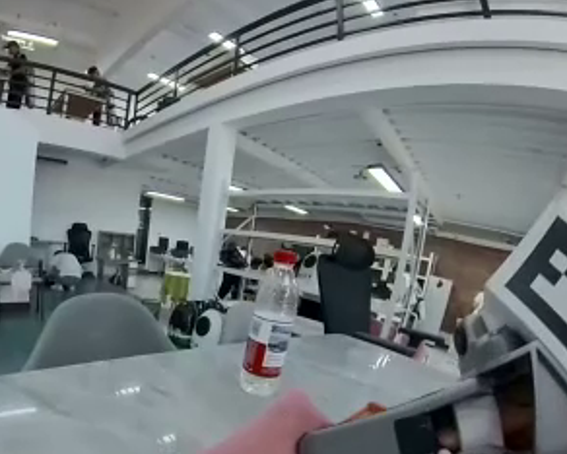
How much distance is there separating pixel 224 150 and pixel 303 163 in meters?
1.903

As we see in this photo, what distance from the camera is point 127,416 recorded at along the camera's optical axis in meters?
0.260

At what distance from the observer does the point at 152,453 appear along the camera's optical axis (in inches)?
8.40

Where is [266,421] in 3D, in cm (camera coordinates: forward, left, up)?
(15.6, 0.2, -11.6)

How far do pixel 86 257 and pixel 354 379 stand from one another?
5.019 metres

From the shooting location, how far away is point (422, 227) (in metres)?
2.733

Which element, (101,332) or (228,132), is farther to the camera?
(228,132)

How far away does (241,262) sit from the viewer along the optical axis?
3.387 m

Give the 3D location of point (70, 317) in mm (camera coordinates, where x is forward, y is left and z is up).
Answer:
(511, 462, -180)

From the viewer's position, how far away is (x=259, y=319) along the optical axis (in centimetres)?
42.7

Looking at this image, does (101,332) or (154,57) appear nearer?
(101,332)

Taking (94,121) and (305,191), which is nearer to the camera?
(305,191)

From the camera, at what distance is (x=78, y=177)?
167.88 inches

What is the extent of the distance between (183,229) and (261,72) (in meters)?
3.213

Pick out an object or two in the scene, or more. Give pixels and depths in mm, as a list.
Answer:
- cloth (282,437): 150 mm

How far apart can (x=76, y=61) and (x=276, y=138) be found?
367.6 cm

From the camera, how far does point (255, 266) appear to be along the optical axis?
3.512 m

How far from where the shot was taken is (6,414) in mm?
176
